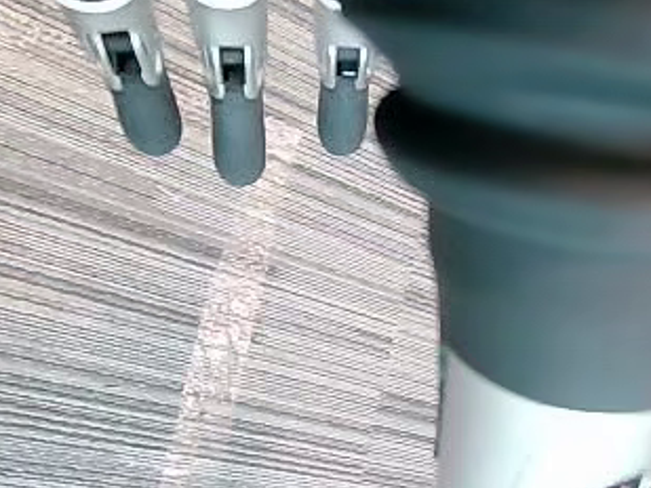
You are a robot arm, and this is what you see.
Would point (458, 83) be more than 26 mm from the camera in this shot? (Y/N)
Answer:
Y.
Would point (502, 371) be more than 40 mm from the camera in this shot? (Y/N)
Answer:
Y.
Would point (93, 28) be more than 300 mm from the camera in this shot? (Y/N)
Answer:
N.
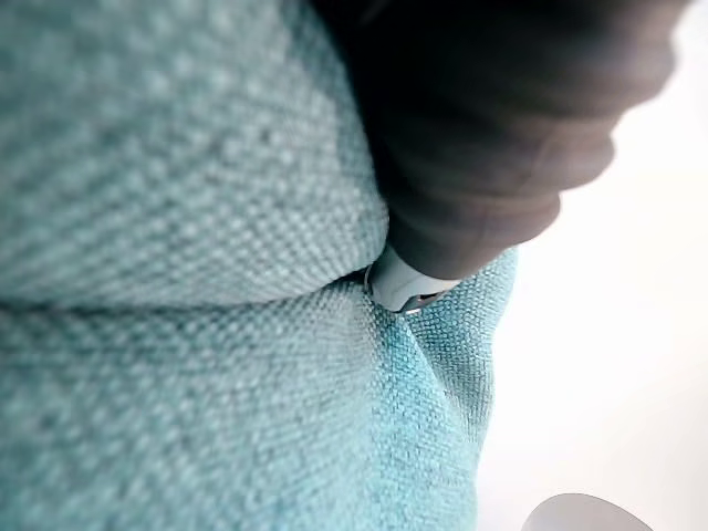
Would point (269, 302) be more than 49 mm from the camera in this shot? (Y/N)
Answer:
Y.
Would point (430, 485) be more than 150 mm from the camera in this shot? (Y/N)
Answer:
N.
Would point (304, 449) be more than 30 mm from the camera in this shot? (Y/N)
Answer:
Y.
